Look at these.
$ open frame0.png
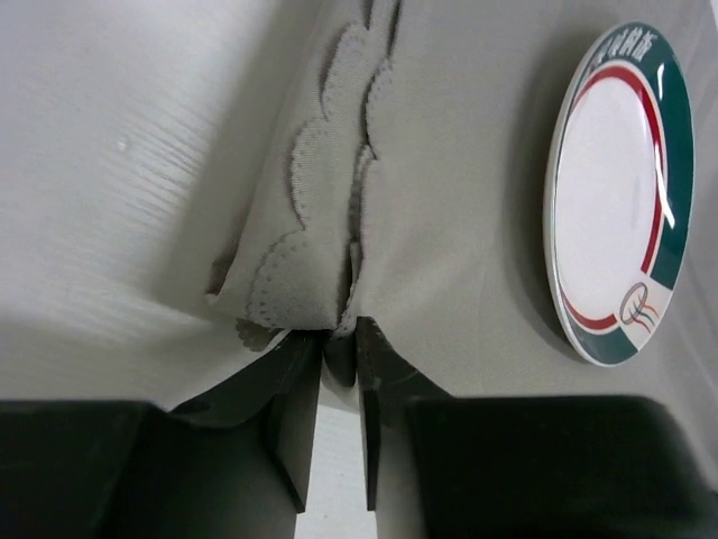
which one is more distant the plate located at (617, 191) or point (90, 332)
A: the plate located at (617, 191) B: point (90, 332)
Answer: A
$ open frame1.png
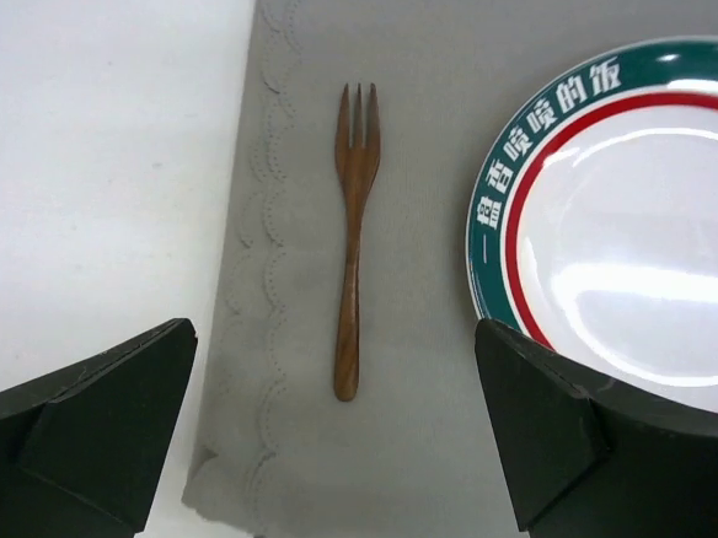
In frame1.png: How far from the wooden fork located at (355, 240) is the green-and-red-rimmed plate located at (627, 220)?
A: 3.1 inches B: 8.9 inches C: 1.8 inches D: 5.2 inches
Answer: D
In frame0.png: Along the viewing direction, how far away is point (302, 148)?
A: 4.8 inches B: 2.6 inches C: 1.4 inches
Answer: A
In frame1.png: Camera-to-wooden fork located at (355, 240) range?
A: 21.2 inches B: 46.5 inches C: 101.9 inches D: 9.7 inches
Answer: D
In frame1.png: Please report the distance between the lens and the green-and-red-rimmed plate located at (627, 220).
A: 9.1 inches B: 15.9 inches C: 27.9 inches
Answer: A
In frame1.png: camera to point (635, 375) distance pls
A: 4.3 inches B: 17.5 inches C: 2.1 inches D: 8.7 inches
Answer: D
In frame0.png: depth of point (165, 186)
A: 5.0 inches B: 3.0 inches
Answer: A
